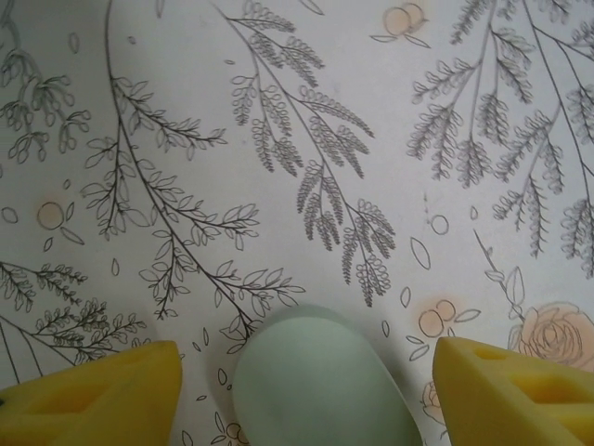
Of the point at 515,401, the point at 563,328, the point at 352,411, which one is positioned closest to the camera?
the point at 515,401

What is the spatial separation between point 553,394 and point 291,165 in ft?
0.290

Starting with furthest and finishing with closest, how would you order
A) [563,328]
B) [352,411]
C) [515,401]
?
[563,328] > [352,411] > [515,401]

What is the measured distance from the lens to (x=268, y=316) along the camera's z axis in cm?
11.7

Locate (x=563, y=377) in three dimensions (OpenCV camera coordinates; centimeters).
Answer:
(4.9, 2.9, 6.7)

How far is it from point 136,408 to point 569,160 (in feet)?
0.468

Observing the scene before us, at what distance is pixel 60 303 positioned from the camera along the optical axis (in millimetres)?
119

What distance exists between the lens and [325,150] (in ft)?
0.391

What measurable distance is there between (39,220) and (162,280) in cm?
4.6

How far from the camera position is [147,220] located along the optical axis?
0.391 feet

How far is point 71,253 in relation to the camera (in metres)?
0.119

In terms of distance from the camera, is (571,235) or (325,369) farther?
(571,235)

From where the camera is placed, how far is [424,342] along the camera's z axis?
11.7cm

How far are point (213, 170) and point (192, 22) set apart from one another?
51 mm

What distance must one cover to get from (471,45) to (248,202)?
9.1 centimetres

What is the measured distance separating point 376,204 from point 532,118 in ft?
0.195

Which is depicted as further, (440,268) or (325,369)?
(440,268)

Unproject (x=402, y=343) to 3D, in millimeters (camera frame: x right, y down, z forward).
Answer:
(33, 39, 117)

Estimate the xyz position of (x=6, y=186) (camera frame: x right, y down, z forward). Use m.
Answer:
(-0.099, -0.012, 0.120)

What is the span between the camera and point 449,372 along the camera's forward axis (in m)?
0.083

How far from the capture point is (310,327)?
91 mm

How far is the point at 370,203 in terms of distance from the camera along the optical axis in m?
0.118
